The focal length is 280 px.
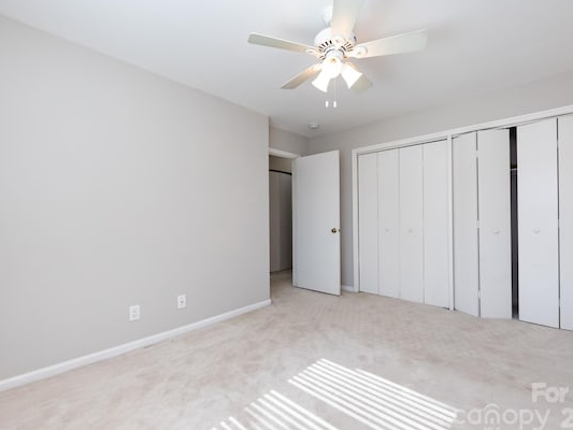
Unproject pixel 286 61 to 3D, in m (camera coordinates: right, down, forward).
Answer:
(0.01, -1.25, 2.32)

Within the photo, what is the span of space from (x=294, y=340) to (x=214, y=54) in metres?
2.45

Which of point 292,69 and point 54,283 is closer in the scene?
point 54,283

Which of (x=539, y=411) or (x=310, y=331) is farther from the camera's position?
(x=310, y=331)

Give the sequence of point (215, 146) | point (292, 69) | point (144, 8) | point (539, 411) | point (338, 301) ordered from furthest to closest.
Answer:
point (338, 301)
point (215, 146)
point (292, 69)
point (144, 8)
point (539, 411)

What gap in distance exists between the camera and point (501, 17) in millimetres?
1793

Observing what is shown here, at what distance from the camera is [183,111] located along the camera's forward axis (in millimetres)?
2743

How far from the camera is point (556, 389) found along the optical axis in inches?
65.5

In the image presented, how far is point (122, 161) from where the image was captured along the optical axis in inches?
92.5

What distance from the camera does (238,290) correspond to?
3182mm

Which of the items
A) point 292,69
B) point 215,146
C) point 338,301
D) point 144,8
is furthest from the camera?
point 338,301

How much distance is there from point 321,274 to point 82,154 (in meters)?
3.00

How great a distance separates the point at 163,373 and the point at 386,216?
118 inches

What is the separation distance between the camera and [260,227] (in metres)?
3.44

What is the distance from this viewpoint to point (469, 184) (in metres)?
3.04

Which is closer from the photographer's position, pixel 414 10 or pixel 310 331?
pixel 414 10

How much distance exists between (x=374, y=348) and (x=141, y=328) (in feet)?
6.40

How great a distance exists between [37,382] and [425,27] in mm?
3503

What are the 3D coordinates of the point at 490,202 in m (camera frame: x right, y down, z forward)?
(2.17, -0.13, 2.91)

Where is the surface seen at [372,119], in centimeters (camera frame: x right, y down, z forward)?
(115, -126, 372)

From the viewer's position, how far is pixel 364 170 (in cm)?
394

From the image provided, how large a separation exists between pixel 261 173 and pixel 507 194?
2.68m

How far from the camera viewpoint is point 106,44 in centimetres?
216
